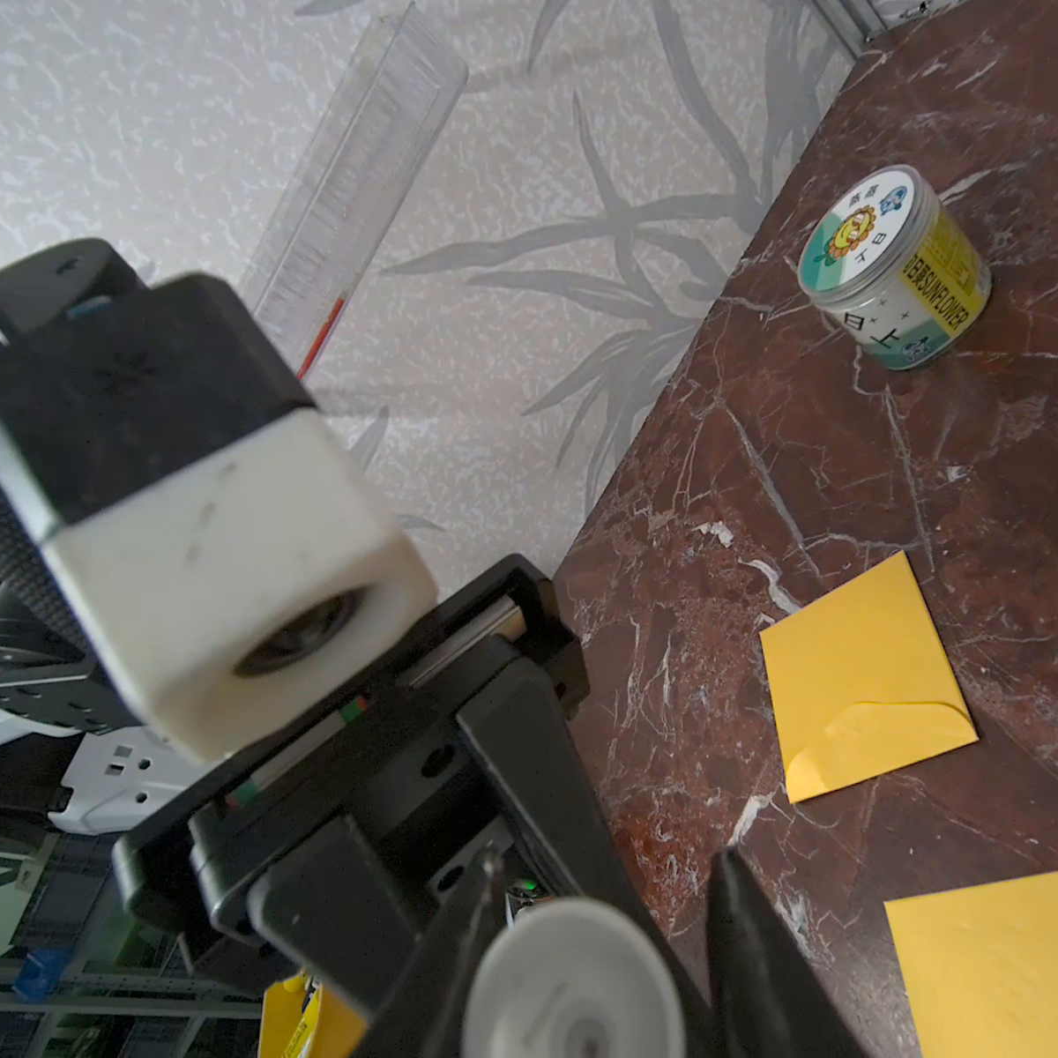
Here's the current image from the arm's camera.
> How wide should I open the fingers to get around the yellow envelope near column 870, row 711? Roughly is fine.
~0.11 meters
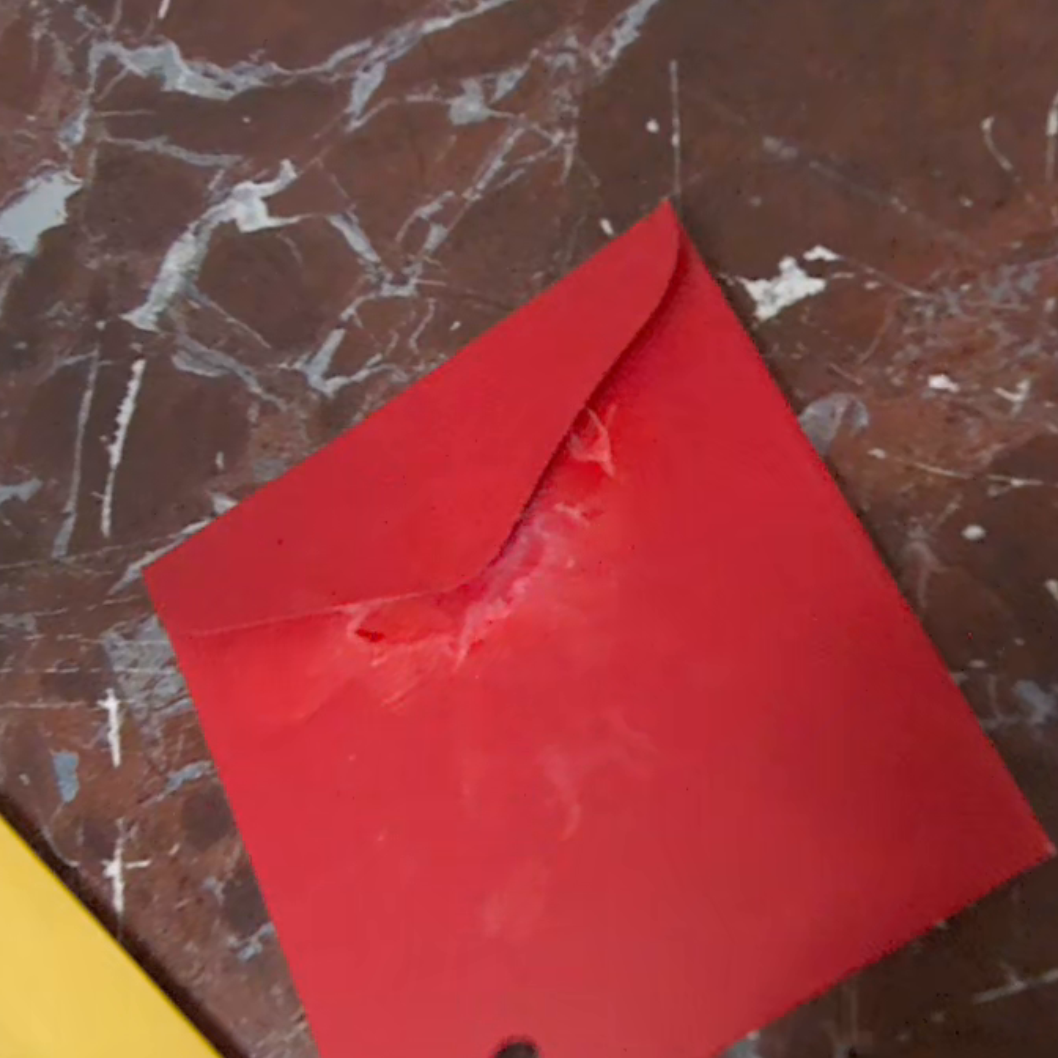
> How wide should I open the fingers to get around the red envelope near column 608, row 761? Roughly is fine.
~0.11 meters
